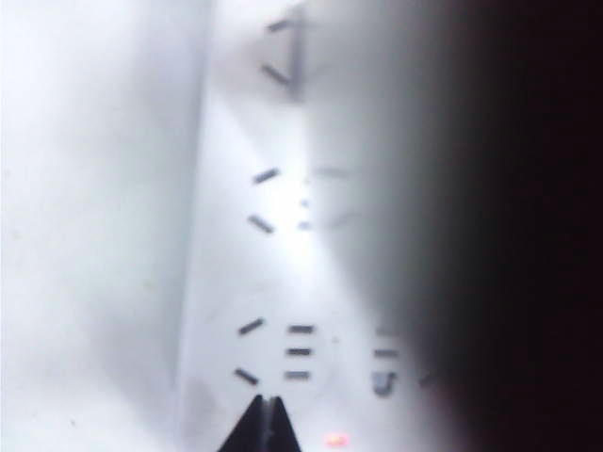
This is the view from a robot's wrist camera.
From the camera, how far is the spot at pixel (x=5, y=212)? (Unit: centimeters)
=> Close to 12.7 centimeters.
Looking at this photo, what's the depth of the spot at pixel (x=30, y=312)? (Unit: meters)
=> Its depth is about 0.129 meters.
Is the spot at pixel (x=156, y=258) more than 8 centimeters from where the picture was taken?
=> Yes.
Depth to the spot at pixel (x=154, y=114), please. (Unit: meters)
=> The depth is 0.136 meters.
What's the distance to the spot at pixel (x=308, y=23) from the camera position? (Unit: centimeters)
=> It's roughly 13.7 centimeters from the lens.
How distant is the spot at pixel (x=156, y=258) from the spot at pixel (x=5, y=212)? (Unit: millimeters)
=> Close to 45 millimeters.
